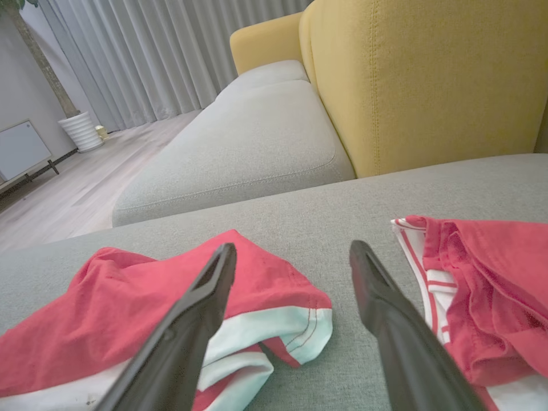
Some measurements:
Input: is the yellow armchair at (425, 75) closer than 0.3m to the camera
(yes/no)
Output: No
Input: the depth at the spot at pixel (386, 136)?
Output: Around 0.484m.
